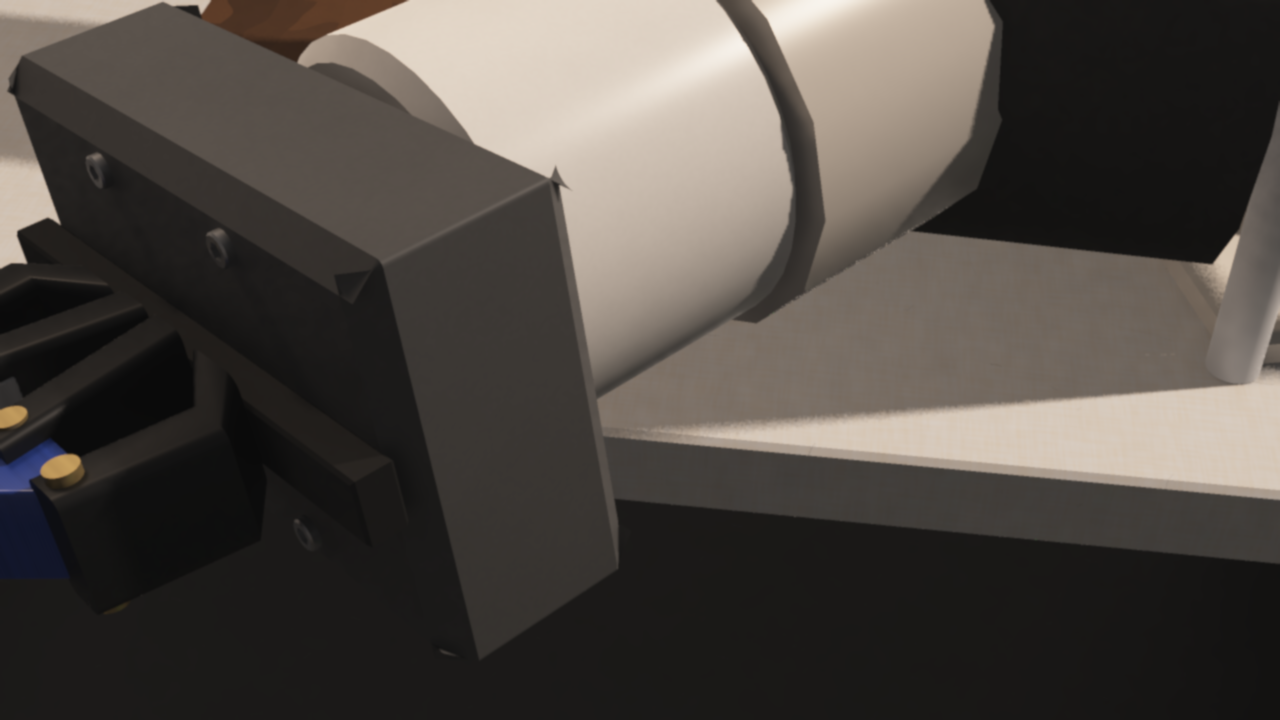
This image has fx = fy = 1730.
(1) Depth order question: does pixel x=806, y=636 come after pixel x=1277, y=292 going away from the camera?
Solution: Yes.
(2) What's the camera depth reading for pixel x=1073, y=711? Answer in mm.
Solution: 1441 millimeters.
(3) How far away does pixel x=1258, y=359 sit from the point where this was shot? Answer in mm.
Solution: 536 millimeters.
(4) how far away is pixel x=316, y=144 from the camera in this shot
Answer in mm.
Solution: 213 millimeters.
